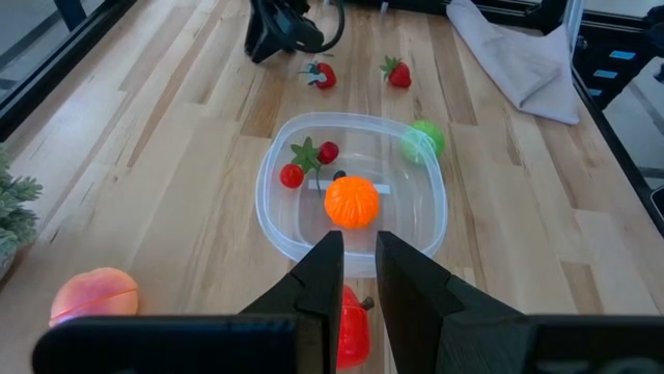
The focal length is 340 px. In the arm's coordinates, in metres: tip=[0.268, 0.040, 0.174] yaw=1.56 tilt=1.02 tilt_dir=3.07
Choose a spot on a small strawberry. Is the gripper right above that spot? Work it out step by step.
Small strawberry: pixel (397, 72)
Going straight down, the gripper lands at: (325, 367)
Offset right in the image ~ 0.091 m
Offset up in the image ~ 0.364 m
Image right, in the arm's axes = (cos(yaw), sin(yaw)) = (cos(1.56), sin(1.56)) = (0.011, 1.000)
Image up, in the arm's axes = (-sin(yaw), cos(yaw)) = (-1.000, 0.011)
Move = offset right * image right + offset up * image up = 0.091 * (0.011, 1.000) + 0.364 * (-1.000, 0.011) = (-0.363, 0.095) m
New position = tip + move = (0.268, 0.040) + (-0.363, 0.095) = (-0.095, 0.135) m
Length of the move = sqrt((-0.363)**2 + 0.095**2) = 0.375 m
Lined up (within 0.02 m)? 0.375 >= 0.02, so no
